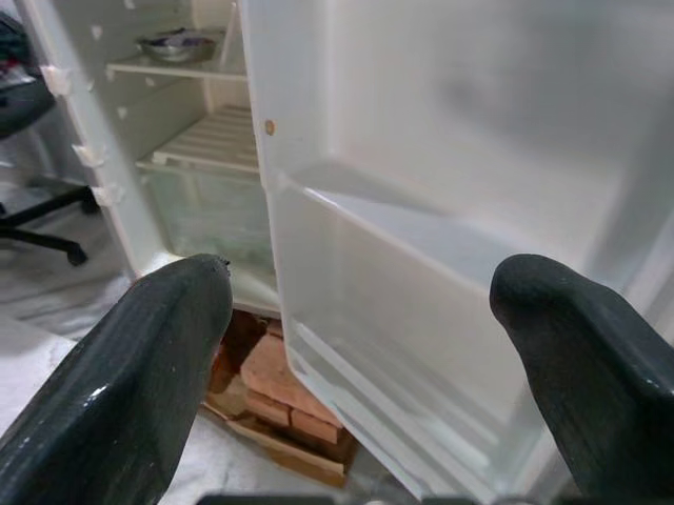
<question>Say the depth of the spot at pixel (92,355). Use mm.</question>
<answer>60</answer>
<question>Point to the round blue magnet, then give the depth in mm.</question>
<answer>not found</answer>
<question>Locate the metal bowl and estimate the distance from the camera (mm).</question>
<answer>(179,44), 654 mm</answer>
